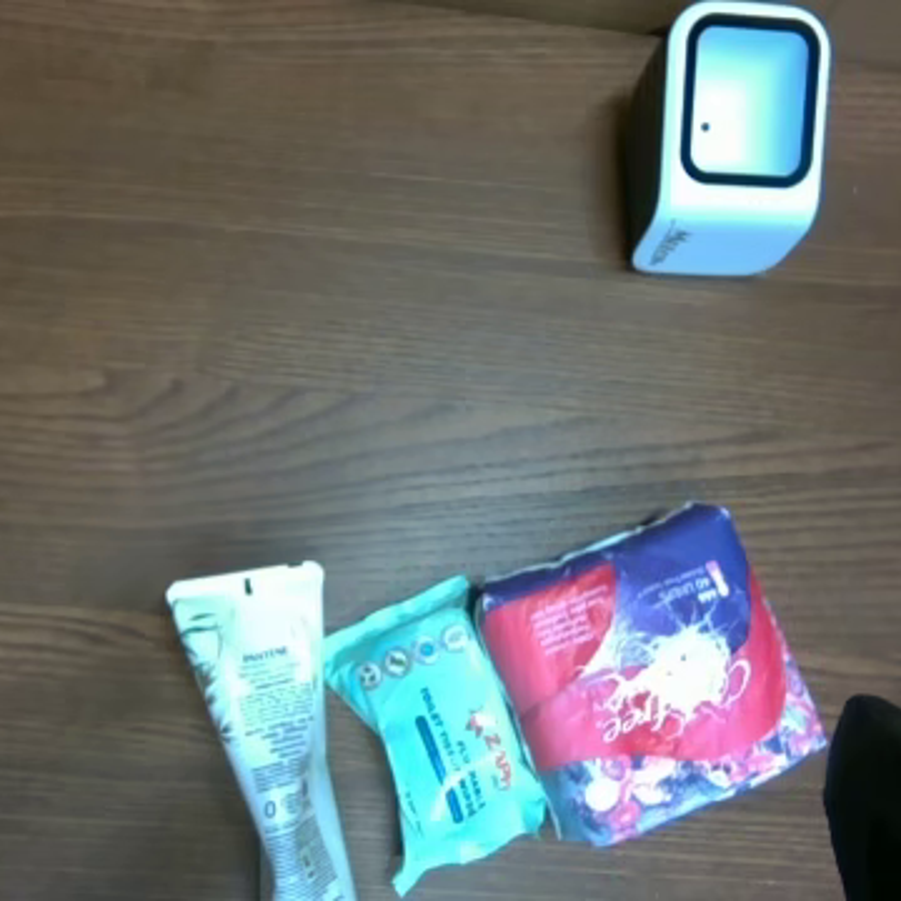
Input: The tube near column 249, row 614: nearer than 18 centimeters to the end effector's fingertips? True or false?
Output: False.
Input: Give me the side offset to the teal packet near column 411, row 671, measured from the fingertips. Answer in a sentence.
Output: Measured left/right from the fingertips, the teal packet near column 411, row 671 sits 1.1 centimeters to the right.
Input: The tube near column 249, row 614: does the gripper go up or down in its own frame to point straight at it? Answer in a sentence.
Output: To aim directly at the tube near column 249, row 614, the end effector must shift, in its own frame, down.
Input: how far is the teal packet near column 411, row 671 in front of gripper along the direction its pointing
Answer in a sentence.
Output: Projected onto the approach axis, the distance from the fingertips to the teal packet near column 411, row 671 comes to 22.9 centimeters.
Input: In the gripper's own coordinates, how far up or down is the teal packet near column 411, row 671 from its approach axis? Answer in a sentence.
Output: In the gripper's frame, the vertical correction needed to align with the teal packet near column 411, row 671 is 18.9 centimeters down.
